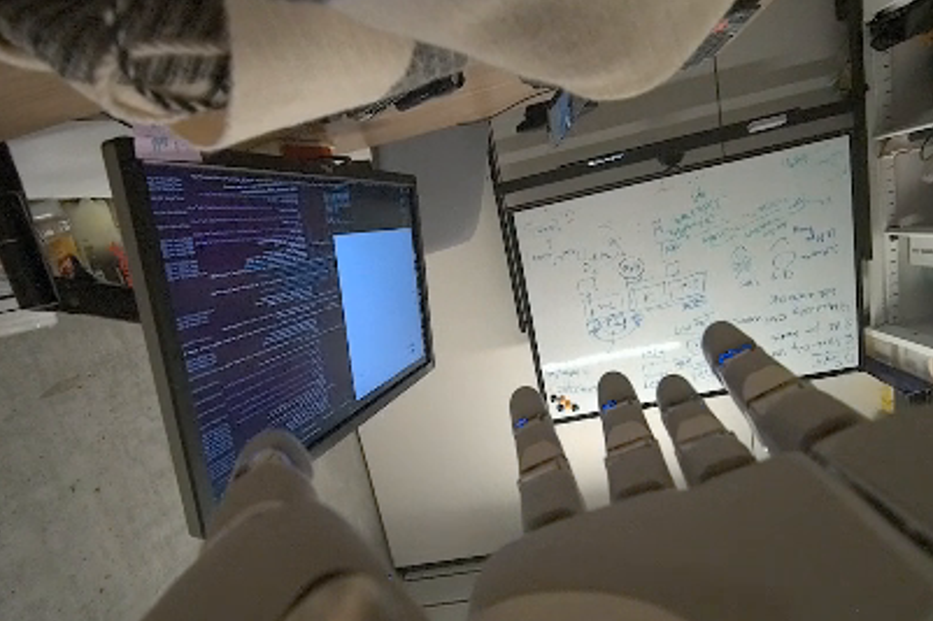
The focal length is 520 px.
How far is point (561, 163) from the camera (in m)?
1.872
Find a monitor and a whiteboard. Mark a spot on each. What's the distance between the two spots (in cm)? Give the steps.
Monitor: at (275, 252), depth ≈ 65.5 cm
Whiteboard: at (668, 254), depth ≈ 185.3 cm
Offset across the image ≈ 90.3 cm
Depth offset = 185.3 - 65.5 = 119.8 cm
Straight-line distance = sqrt(offset across the image^2 + depth offset^2) = sqrt(90.3^2 + 119.8^2) = 150.0 cm
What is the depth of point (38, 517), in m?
1.023
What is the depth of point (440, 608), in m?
2.305
